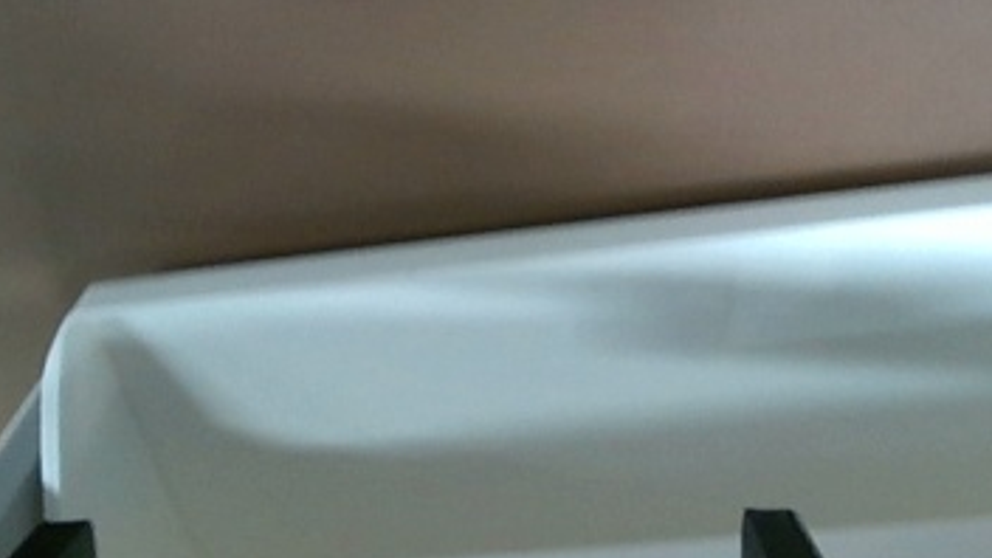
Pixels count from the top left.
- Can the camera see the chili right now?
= Nope
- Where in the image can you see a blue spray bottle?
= No blue spray bottle in view
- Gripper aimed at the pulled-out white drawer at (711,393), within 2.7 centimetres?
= Nope
